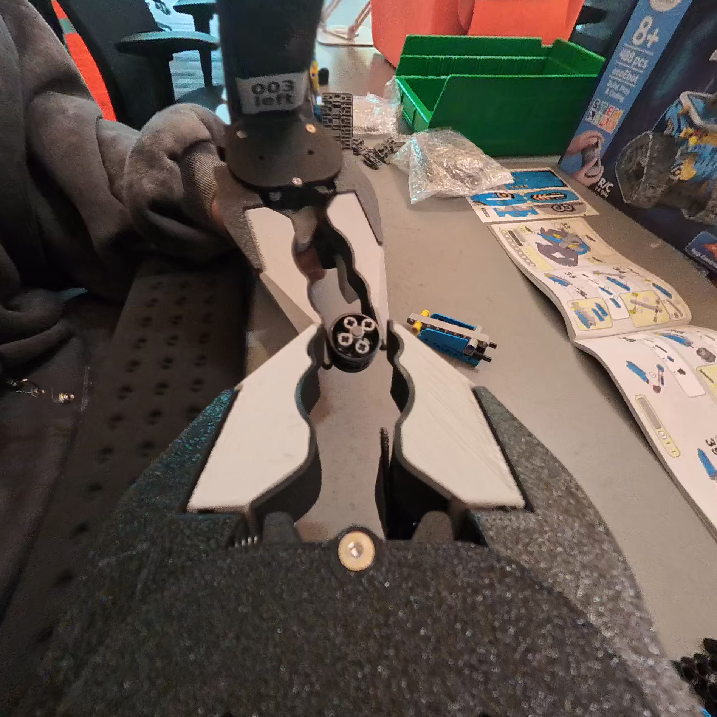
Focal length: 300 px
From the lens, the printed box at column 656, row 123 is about 34.6 centimeters away.
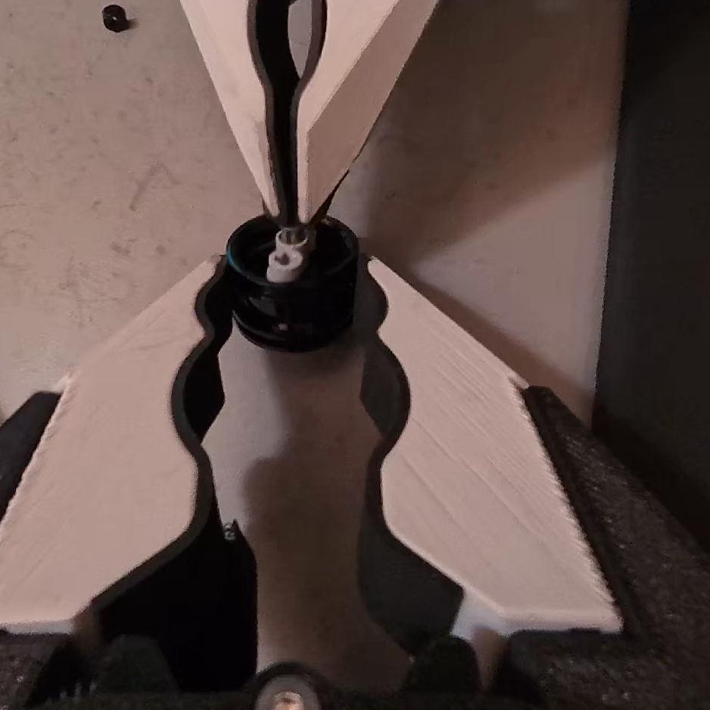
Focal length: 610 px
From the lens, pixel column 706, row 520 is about 12.6 centimeters away.
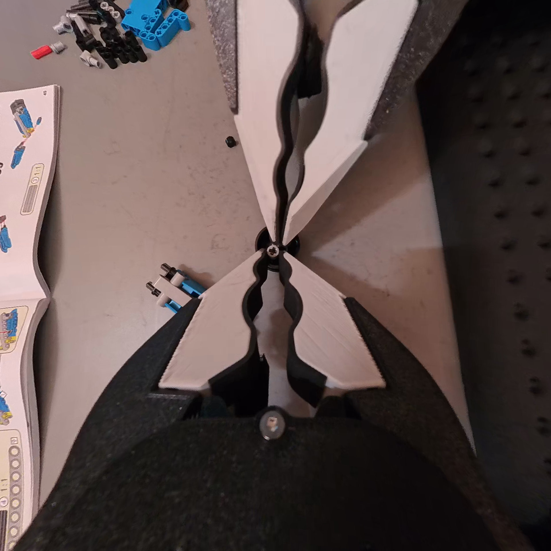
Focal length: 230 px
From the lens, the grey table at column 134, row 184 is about 18.6 centimeters away.
